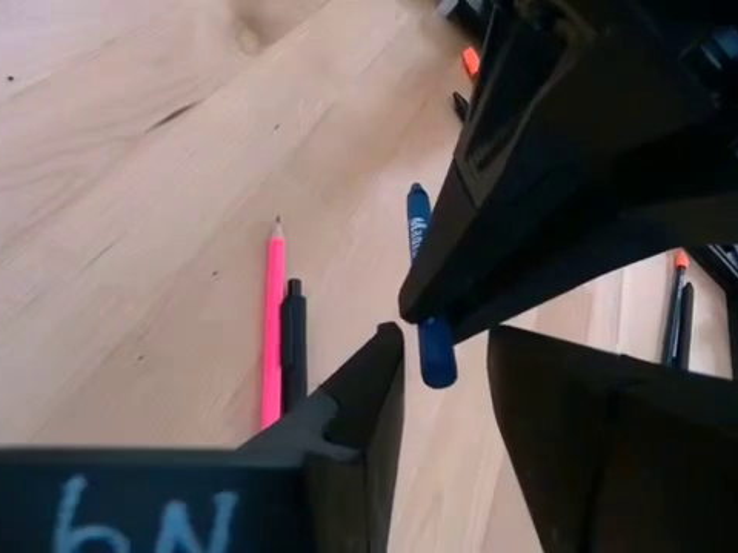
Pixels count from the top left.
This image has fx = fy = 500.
How far away does the point at (617, 76) sit from the point where this was shot?
~0.075 m.
Tell me the distance from the camera to the point at (13, 28).
~0.217 m.
What's the front-to-back distance from the point at (363, 472) to the point at (728, 266), relative to the camera?
~0.439 m.
How much is the distance from the point at (500, 228) to the point at (13, 28)?
~0.229 m.
Which of the point at (442, 453) or the point at (500, 228) is the shorter distance from the camera?
The point at (500, 228).
Compute the depth of the point at (583, 292) in camera coordinates.
~0.370 m.
How far is the point at (363, 472) away from the point at (583, 292)?
~0.346 m.
